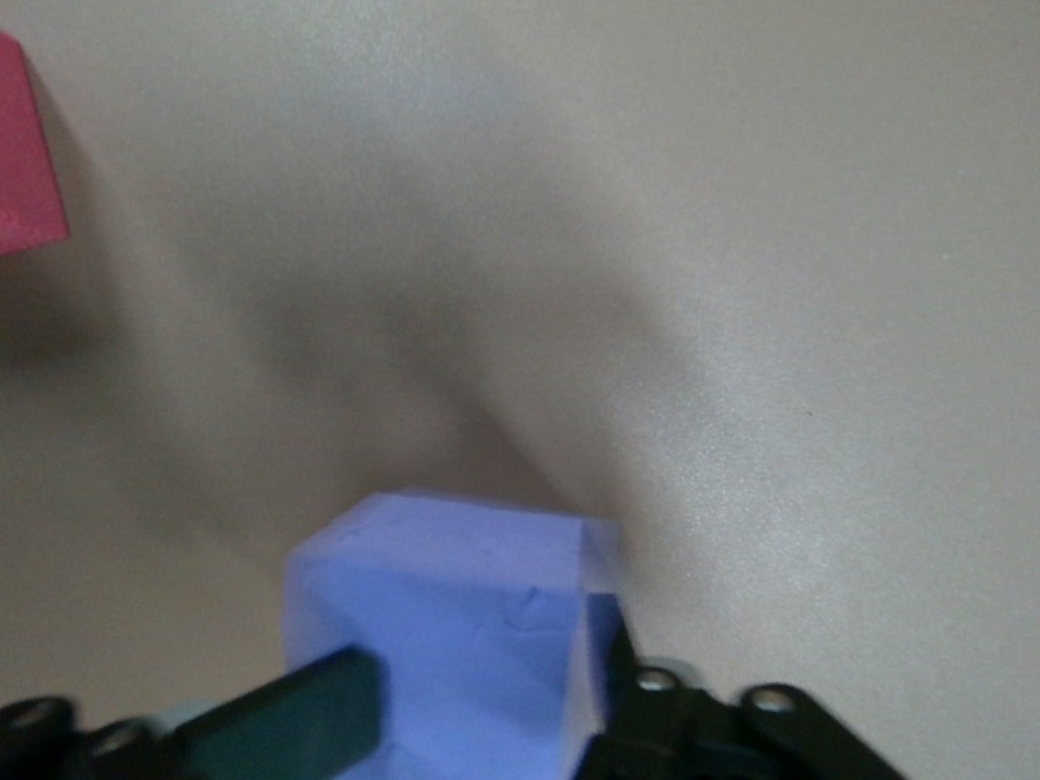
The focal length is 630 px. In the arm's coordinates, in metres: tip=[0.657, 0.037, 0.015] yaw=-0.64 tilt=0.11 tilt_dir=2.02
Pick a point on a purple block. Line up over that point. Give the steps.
Purple block: at (457, 600)
Where the gripper would land: (482, 621)
Offset right in the image ≈ 0.002 m
Offset up in the image ≈ 0.023 m
Image right, in the arm's axes = (cos(yaw), sin(yaw)) = (cos(-0.64), sin(-0.64)) = (0.802, -0.597)
Image up, in the arm's axes = (-sin(yaw), cos(yaw)) = (0.597, 0.802)
Move = offset right * image right + offset up * image up = 0.002 * (0.802, -0.597) + 0.023 * (0.597, 0.802) = (0.015, 0.017) m
Goal = tip + move = (0.657, 0.037) + (0.015, 0.017) = (0.672, 0.054) m
Length of the move = sqrt(0.015^2 + 0.017^2) = 0.023 m
Lined up before the move (within 0.02 m)? 0.023 >= 0.02, so no
